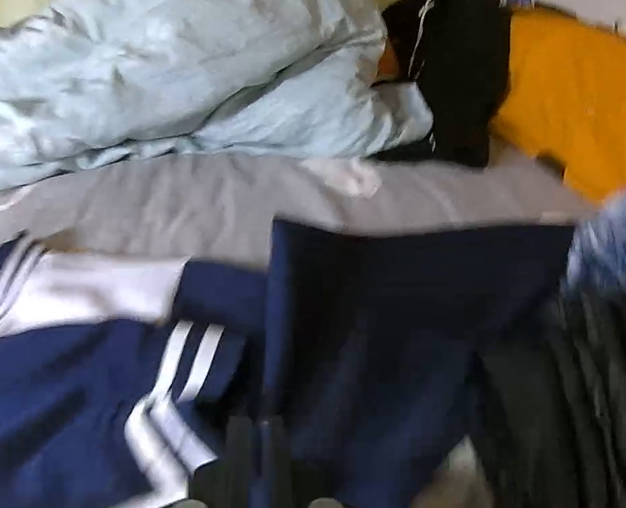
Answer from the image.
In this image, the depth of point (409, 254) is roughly 30.4 cm.
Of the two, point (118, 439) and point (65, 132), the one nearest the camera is point (118, 439).
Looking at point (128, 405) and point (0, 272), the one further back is point (0, 272).
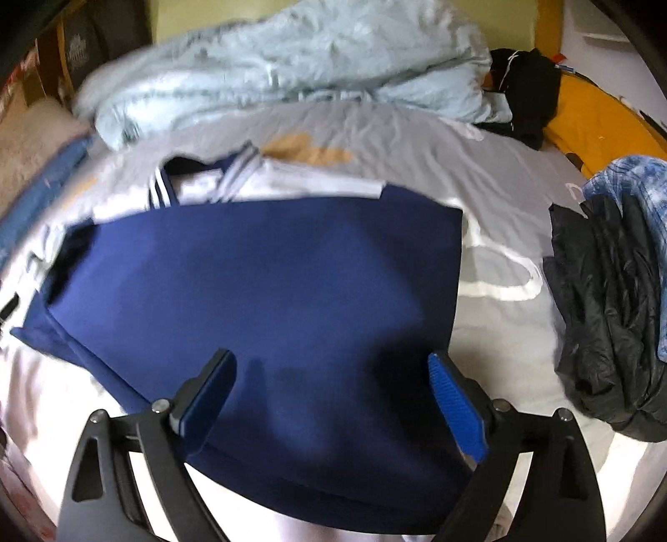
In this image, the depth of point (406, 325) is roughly 13.4 cm.
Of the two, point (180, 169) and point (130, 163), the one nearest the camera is point (180, 169).
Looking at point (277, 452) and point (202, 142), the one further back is point (202, 142).
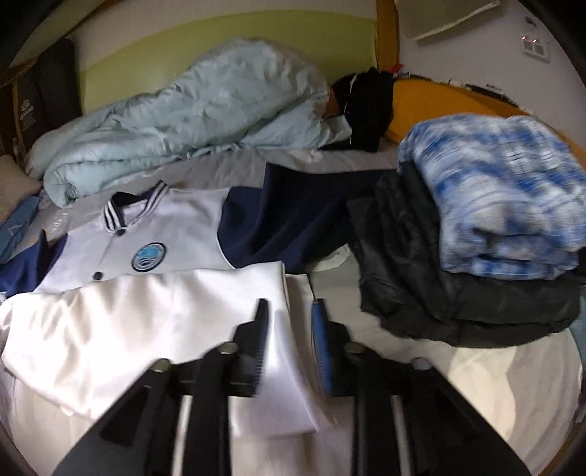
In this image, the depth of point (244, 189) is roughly 38.3 cm.
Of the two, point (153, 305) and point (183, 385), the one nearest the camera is point (183, 385).
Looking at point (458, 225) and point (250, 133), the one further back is point (250, 133).
